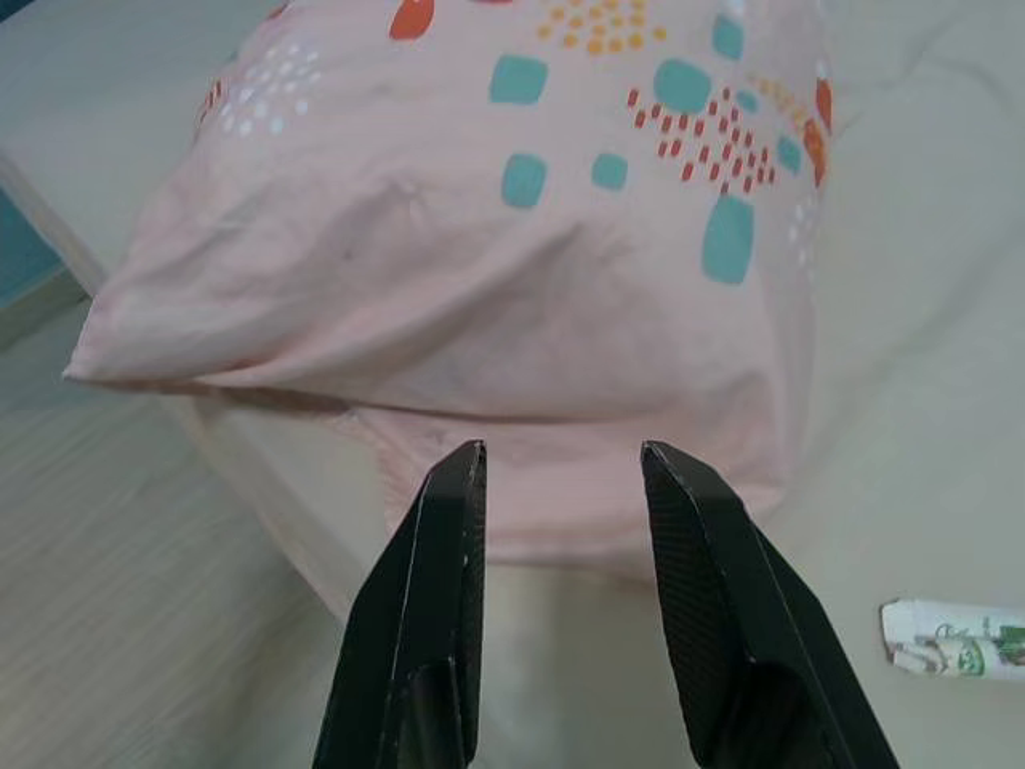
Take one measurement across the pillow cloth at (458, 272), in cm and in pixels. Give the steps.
Physical size ≈ 32.4 cm
Edge pixels: (126, 260), (808, 285)
Size in the image = √((808 - 126)² + (285 - 260)²) = 682 px
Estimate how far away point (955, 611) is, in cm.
28.7
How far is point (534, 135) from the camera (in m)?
0.27
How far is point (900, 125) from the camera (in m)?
0.46
